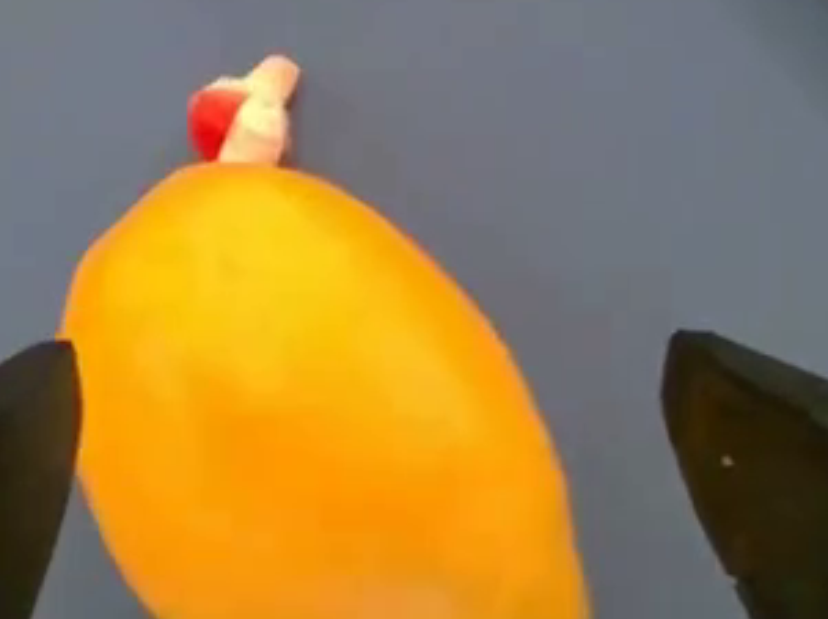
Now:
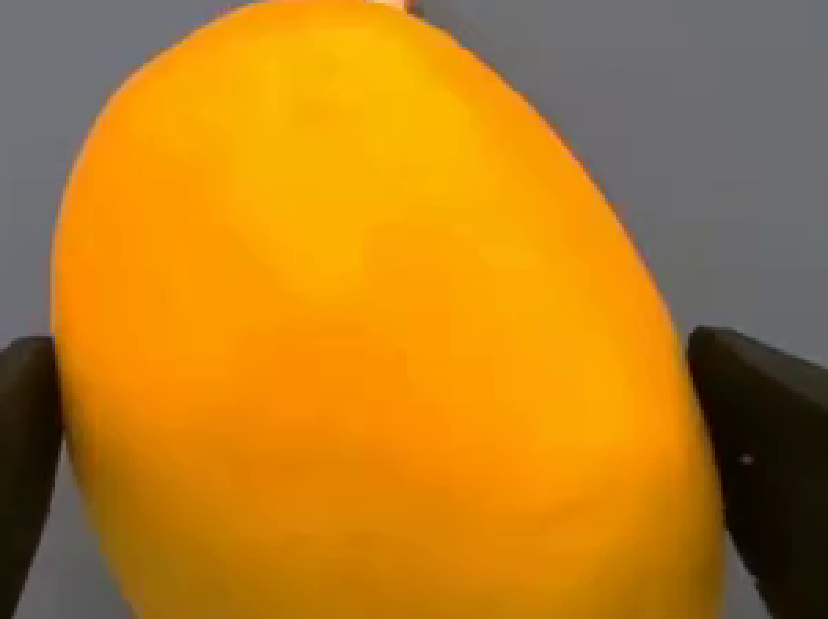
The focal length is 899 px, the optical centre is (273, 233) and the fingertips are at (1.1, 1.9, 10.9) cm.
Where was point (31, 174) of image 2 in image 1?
[21, 279]
